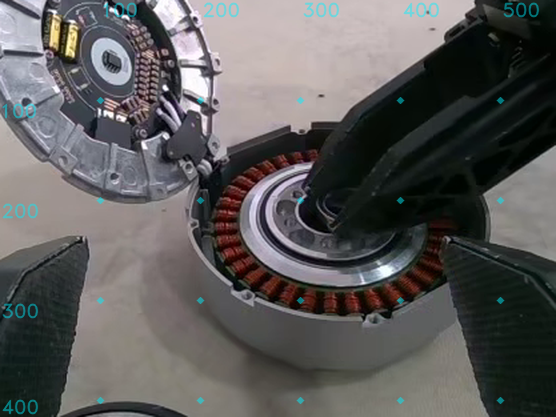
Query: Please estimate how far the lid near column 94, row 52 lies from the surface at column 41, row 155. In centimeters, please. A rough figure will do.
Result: 4
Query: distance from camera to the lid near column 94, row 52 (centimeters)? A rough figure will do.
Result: 16
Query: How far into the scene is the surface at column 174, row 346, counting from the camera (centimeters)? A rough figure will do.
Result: 17
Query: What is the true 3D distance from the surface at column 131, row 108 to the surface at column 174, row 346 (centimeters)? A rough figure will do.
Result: 8
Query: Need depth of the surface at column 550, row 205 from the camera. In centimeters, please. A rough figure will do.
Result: 22
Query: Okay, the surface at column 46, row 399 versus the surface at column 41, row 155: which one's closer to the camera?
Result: surface at column 46, row 399
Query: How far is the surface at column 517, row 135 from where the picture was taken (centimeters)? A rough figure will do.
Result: 14
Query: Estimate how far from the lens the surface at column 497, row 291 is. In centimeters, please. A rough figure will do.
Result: 9
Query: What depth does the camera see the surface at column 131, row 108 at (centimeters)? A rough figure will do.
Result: 17
